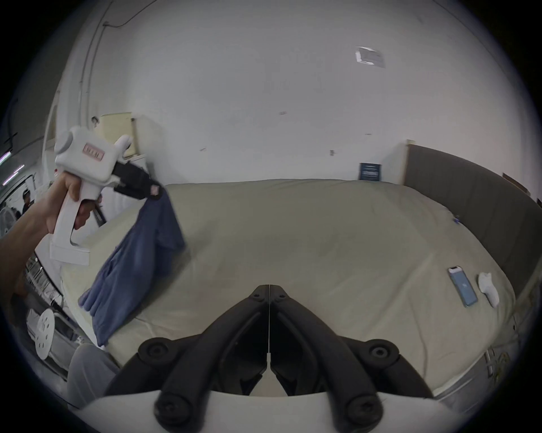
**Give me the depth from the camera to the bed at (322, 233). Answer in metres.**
The distance between the lens and the bed at (322, 233) is 0.488 m.

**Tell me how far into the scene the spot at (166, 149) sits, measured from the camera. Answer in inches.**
From where the picture was taken, the spot at (166, 149) is about 45.5 in away.

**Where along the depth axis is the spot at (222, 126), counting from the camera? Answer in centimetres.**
In this image, the depth of the spot at (222, 126) is roughly 103.2 cm.

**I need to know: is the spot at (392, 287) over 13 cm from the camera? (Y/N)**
Y.

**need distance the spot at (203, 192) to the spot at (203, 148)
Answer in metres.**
The real-world distance between the spot at (203, 192) and the spot at (203, 148) is approximately 0.432 m.

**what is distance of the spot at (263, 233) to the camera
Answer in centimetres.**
The spot at (263, 233) is at a depth of 50.9 cm.

